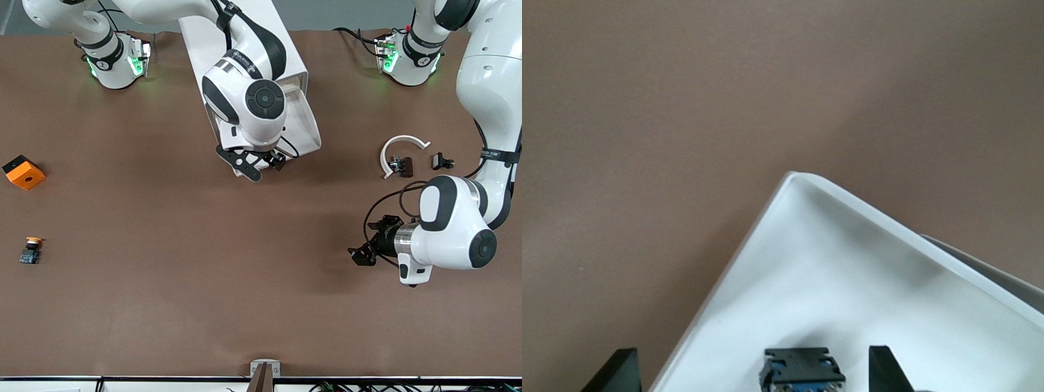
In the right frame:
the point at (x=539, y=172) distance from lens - 0.294 m
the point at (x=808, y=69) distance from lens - 0.314 m
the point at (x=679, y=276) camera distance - 0.327 m
